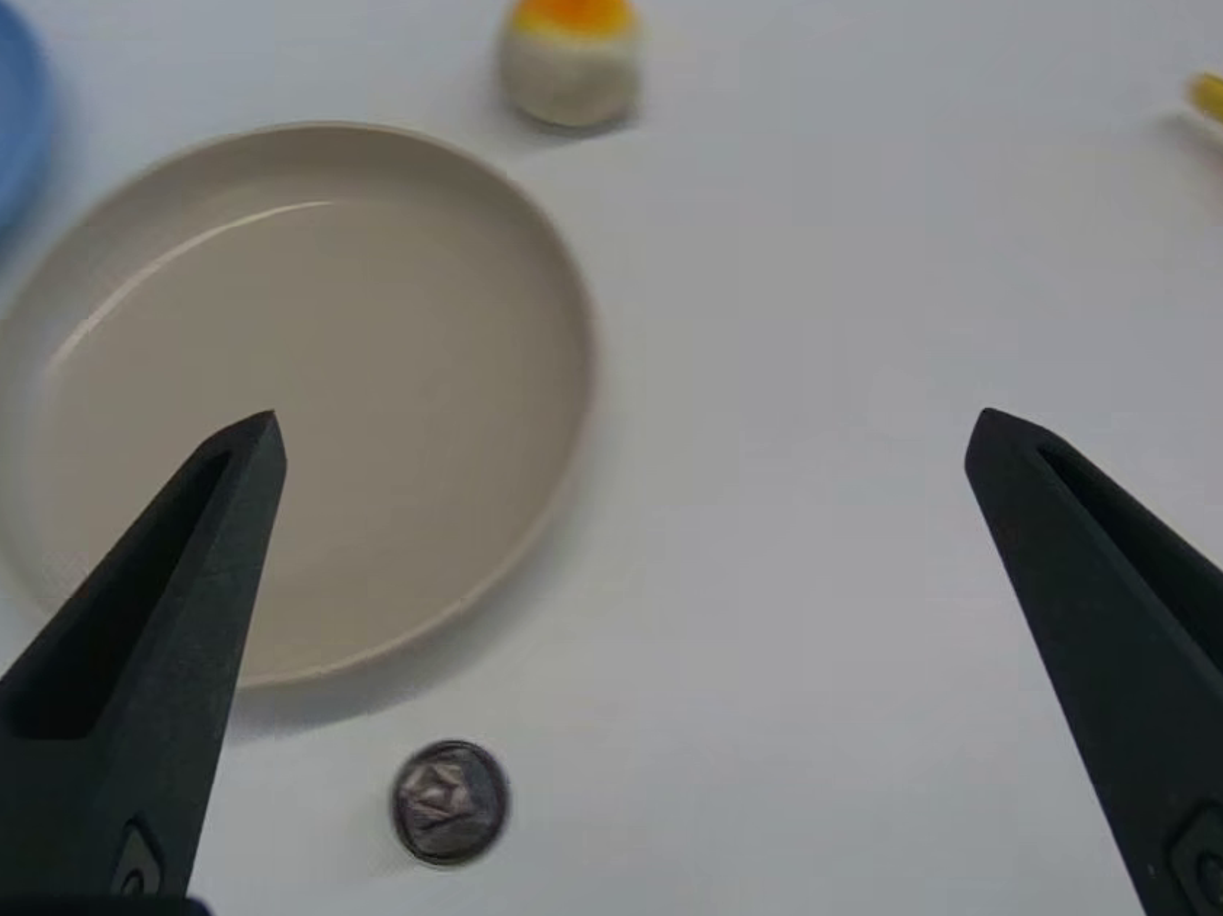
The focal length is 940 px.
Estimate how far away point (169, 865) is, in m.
0.08
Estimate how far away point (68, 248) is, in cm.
33.3
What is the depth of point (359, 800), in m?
0.28
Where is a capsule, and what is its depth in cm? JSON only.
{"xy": [448, 803], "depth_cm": 27.3}
